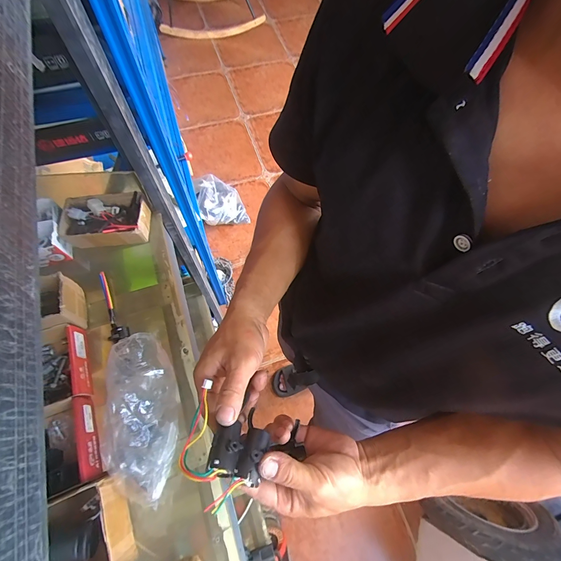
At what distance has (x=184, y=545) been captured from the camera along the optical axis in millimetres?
677

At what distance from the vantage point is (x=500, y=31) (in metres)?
0.137

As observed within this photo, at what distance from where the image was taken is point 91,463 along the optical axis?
0.383 m

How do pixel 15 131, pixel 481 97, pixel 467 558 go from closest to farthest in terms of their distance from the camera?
1. pixel 481 97
2. pixel 15 131
3. pixel 467 558

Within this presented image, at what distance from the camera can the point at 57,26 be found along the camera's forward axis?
29.7cm

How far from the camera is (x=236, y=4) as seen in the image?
2.008 m

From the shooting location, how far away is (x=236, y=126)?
5.514 ft

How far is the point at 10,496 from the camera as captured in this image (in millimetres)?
102

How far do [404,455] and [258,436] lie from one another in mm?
147

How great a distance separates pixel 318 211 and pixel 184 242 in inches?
15.64

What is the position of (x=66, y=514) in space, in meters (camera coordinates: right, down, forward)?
(-0.257, 0.281, 0.354)

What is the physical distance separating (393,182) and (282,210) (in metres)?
0.201

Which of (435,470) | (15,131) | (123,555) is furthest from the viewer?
(123,555)

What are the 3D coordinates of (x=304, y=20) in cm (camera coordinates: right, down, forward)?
(17.6, -197.3, 223.3)

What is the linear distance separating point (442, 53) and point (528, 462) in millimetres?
338

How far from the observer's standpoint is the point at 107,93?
1.164 ft

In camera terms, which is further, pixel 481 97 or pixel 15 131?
pixel 15 131

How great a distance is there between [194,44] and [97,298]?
193.6 cm

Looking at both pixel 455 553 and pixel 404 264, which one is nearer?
pixel 404 264

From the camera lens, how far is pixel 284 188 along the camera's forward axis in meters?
0.393

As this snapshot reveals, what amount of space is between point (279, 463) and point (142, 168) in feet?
1.466

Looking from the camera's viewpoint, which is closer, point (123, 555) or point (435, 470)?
point (435, 470)

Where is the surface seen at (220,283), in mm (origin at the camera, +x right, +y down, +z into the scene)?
(-271, 14, 1319)
